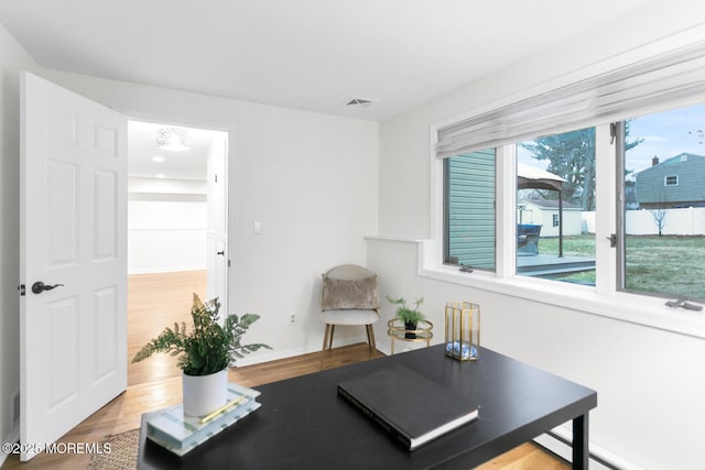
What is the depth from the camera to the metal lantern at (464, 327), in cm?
139.5
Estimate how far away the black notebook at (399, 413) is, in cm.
99.3
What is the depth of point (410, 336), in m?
2.686
